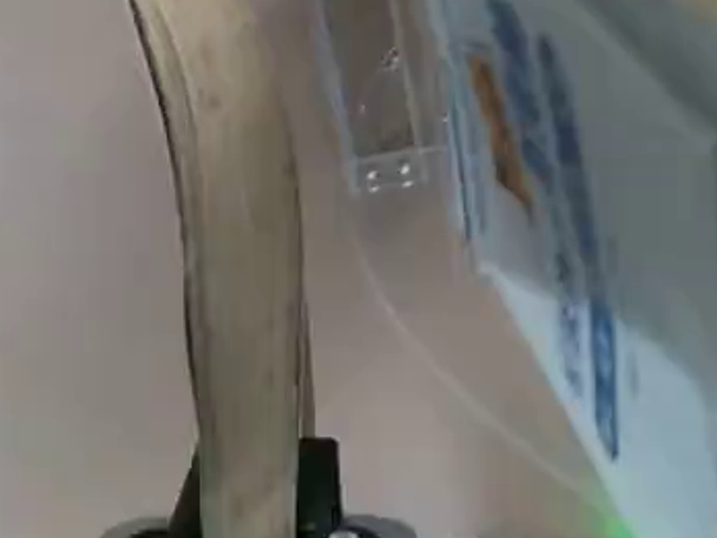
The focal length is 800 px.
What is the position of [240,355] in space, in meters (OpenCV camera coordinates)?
(-0.018, 0.013, 0.124)

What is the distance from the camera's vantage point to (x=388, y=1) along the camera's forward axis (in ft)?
1.312

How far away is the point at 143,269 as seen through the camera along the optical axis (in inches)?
20.06

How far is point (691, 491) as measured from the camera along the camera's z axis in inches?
7.25

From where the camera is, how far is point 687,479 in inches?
7.16

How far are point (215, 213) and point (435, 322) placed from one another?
42.2cm

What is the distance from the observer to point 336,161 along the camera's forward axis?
45.9 centimetres

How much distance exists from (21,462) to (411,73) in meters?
0.440

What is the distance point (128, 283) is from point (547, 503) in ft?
1.201

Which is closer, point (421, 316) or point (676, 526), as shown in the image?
point (676, 526)

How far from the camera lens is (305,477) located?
0.134 meters

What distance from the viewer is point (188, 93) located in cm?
12.0

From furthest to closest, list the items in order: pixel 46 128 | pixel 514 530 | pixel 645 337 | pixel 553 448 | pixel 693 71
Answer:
1. pixel 514 530
2. pixel 553 448
3. pixel 46 128
4. pixel 645 337
5. pixel 693 71

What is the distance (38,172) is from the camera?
0.465 metres

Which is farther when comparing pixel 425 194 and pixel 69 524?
pixel 69 524

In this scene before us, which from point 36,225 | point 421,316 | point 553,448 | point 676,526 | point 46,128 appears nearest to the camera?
point 676,526

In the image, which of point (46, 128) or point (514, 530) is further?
point (514, 530)

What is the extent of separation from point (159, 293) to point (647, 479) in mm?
372

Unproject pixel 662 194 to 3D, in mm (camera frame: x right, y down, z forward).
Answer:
(54, -14, 145)

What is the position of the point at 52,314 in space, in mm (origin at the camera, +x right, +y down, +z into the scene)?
(-207, 30, 534)

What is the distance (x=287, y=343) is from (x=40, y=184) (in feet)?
1.287

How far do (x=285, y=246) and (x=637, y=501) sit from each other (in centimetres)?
15.1

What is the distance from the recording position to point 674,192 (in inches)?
5.52
